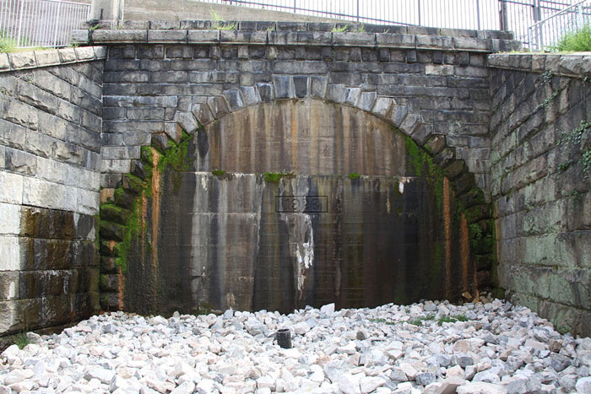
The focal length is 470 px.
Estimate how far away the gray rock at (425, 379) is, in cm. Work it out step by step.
Edges: (415, 382), (436, 376)
Actual size ≈ 19.1 cm
Size in the image = √((436 - 415)² + (382 - 376)²) = 22 px
Depth = focal length × actual size / size in the image = 470 × 19.1 / 22 = 408.0 cm
